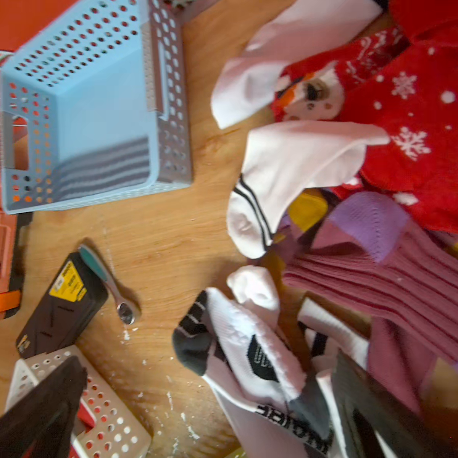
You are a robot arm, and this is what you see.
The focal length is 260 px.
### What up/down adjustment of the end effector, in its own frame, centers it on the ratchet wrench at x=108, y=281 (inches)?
6.1 down

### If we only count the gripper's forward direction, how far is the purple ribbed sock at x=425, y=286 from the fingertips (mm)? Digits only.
82

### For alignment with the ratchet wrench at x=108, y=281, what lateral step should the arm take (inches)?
6.0 left

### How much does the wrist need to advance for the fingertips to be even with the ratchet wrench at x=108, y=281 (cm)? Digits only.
24.2

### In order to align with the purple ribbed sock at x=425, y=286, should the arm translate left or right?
right

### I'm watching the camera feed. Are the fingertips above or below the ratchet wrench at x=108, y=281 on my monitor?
below

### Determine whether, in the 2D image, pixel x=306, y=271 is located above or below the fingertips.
above

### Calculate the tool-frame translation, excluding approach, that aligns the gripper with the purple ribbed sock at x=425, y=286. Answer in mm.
152 right; 30 down

